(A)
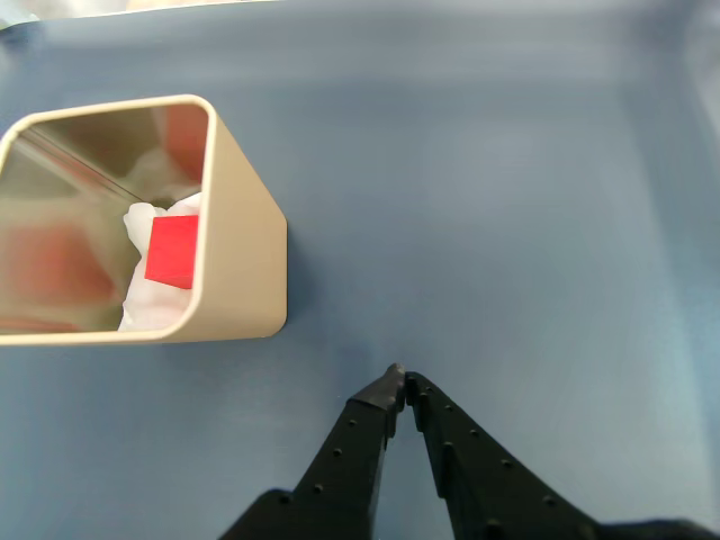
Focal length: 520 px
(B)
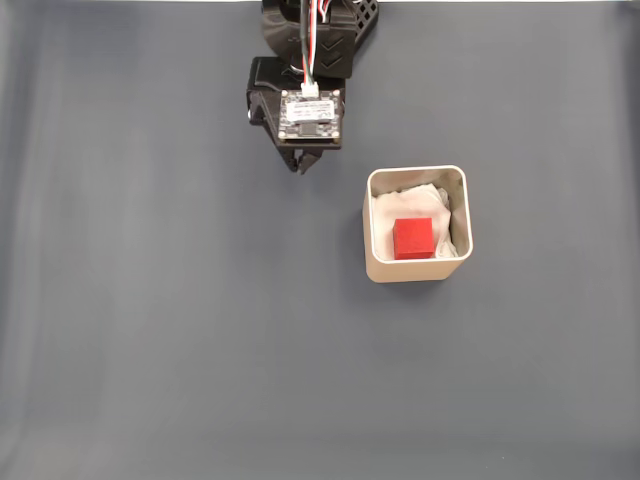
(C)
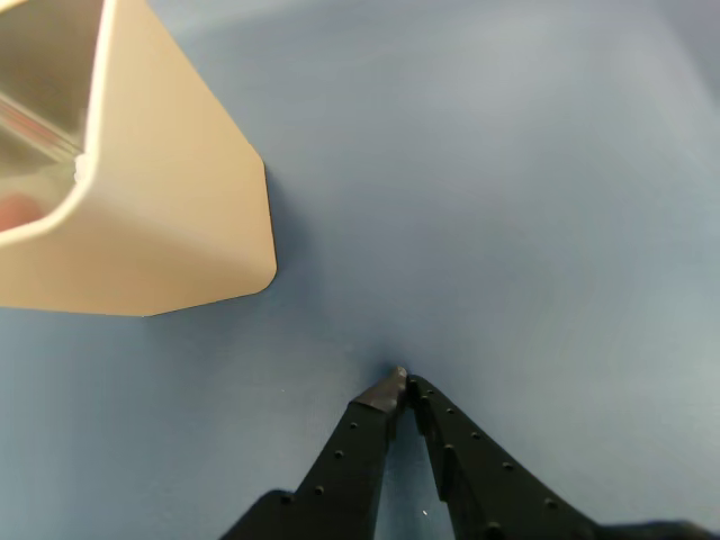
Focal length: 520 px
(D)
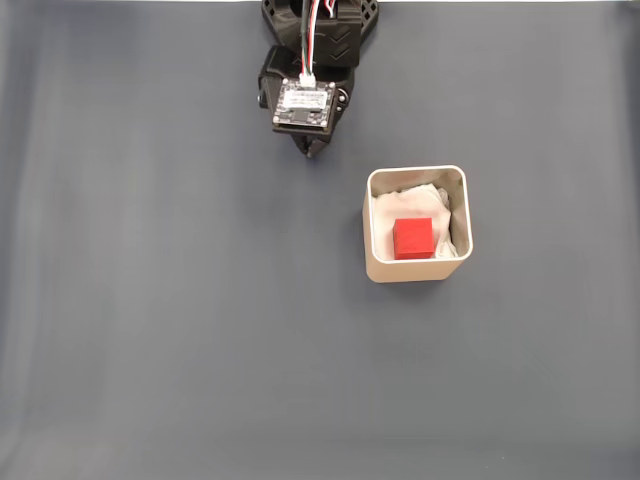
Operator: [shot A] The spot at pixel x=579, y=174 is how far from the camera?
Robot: 20.4 cm
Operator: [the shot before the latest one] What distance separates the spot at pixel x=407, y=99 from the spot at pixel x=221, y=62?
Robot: 8.3 cm
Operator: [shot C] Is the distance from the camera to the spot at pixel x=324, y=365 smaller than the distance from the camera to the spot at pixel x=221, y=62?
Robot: Yes
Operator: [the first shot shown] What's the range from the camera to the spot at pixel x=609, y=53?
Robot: 21.9 cm
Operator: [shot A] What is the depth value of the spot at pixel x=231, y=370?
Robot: 19.7 cm
